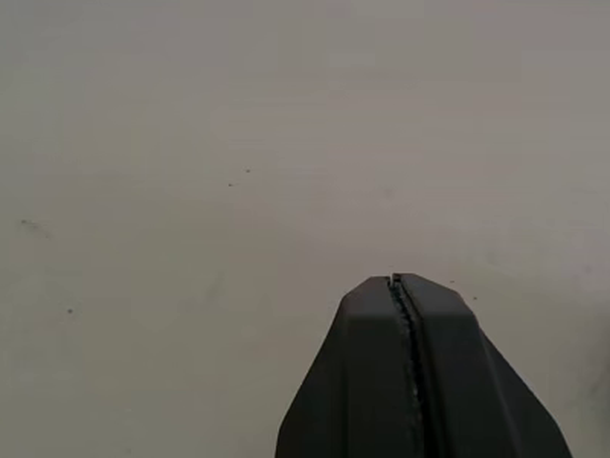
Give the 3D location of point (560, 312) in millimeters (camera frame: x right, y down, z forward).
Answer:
(80, 26, 184)

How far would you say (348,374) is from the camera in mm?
68

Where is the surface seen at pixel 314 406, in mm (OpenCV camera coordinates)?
(1, 20, 67)

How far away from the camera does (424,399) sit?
0.218ft

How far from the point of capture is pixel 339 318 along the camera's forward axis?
0.081m

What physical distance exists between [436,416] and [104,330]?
13.4 cm

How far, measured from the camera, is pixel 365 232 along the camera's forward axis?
0.734ft

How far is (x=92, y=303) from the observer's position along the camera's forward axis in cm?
18.6

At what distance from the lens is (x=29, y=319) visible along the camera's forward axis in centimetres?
17.9

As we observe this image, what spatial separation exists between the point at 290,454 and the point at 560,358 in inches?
5.10

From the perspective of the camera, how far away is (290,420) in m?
0.067

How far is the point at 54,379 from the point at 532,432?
0.439ft

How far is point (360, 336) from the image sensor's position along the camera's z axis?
0.074 metres

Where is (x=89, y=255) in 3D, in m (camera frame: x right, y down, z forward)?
(-0.073, 0.009, 0.206)

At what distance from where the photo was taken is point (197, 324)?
179mm
